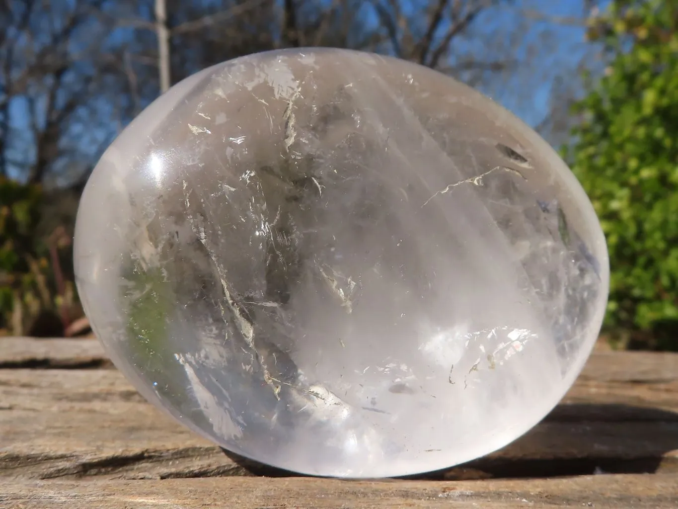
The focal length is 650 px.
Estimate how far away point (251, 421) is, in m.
0.084
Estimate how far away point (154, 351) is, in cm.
8.4
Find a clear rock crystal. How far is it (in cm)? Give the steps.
Position in the image: (339, 265)
Endpoints: (79, 215), (603, 309)
Span in pixels = √((603 − 79)² + (309 − 215)²) = 532 px
Real span ≈ 6.9 cm
Depth = focal length × real span / span in pixels = 650 × 6.9 / 532 = 8.4 cm
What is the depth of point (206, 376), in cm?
8.3
